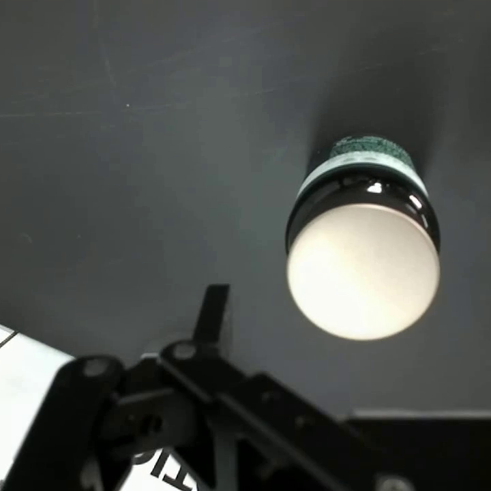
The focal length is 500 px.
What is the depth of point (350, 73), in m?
0.26
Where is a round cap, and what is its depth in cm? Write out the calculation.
Location: (362, 256)
Endpoints: (287, 271), (439, 271)
Size in pixels = 439 - 287 = 152 px
Actual size ≈ 5.3 cm
Distance = focal length * actual size / size in pixels = 500 * 5.3 / 152 = 17.4 cm
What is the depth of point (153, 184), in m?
0.31
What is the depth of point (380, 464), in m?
0.07
